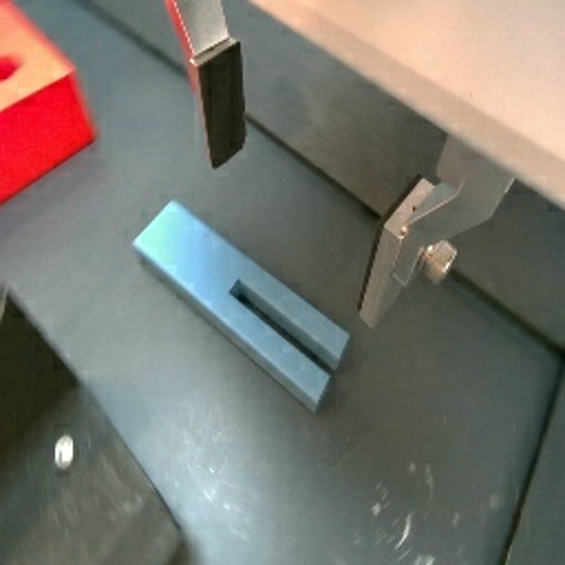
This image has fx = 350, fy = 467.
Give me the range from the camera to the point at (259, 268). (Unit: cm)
Roughly 23.0 centimetres.
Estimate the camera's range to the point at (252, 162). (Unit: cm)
Its depth is about 30.0 centimetres.
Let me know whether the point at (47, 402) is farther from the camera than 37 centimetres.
nope
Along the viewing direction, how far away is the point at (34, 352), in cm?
Its depth is about 17.0 centimetres.
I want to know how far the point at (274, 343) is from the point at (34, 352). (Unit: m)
It comes to 0.125 metres.
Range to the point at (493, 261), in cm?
Maybe 22.8 centimetres.
